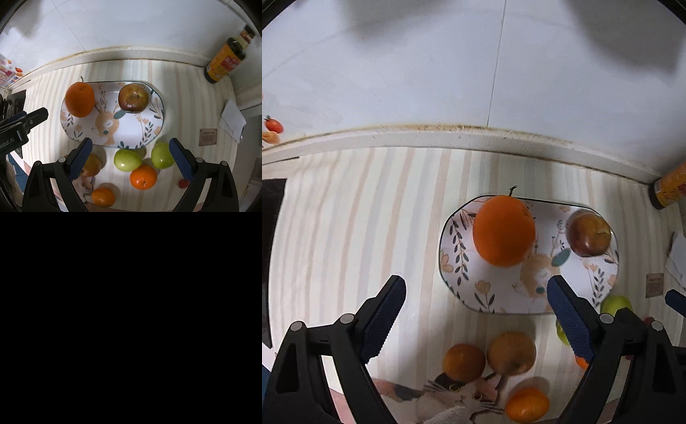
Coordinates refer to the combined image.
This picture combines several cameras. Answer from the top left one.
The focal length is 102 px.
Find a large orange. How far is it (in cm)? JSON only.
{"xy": [80, 99], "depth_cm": 19.6}
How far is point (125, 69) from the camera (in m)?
0.278
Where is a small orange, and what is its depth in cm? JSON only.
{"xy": [143, 177], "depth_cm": 17.7}
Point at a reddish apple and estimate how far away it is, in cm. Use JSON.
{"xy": [133, 98], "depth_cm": 19.3}
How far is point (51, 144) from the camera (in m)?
0.258
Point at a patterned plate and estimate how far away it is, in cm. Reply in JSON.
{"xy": [147, 130], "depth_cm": 22.8}
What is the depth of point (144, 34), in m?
0.197
